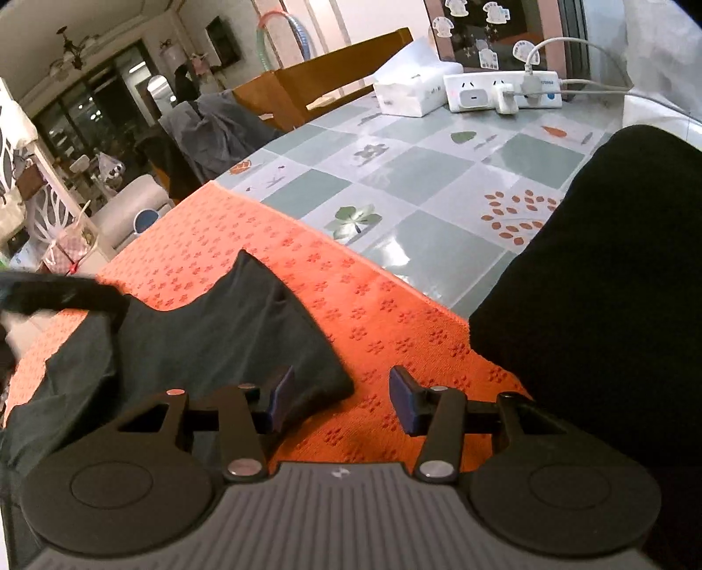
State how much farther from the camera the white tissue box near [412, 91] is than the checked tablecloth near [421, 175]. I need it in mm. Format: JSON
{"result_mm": 85}
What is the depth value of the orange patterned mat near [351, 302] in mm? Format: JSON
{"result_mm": 238}
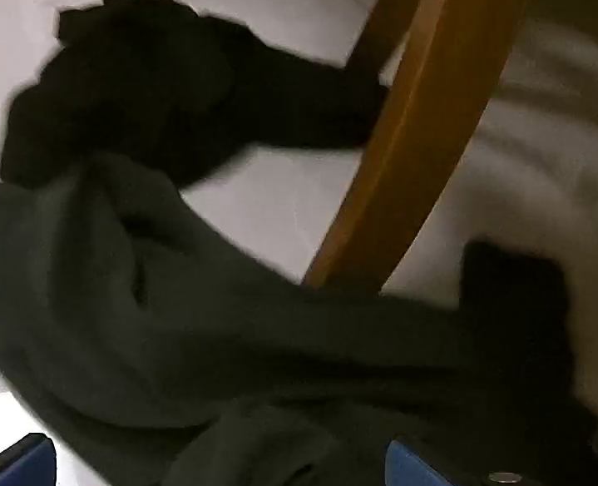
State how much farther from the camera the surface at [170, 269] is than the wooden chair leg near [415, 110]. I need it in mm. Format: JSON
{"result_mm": 71}
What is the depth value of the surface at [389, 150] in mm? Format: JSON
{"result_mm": 315}
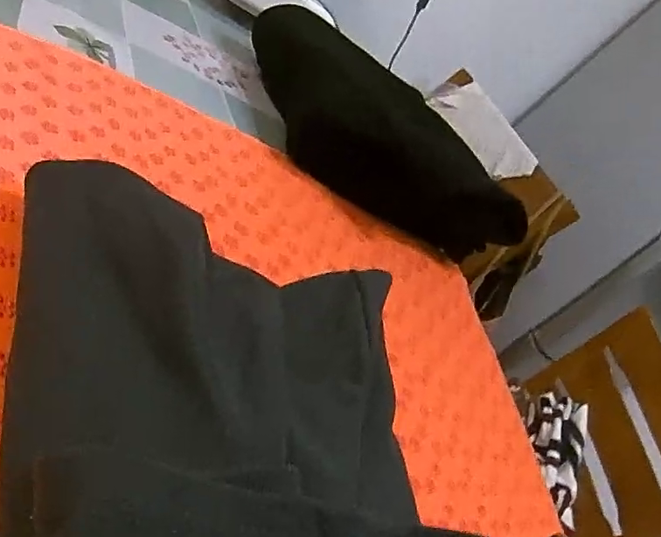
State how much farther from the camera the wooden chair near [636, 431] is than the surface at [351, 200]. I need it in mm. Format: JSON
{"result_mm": 436}
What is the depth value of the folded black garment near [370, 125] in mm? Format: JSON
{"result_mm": 540}
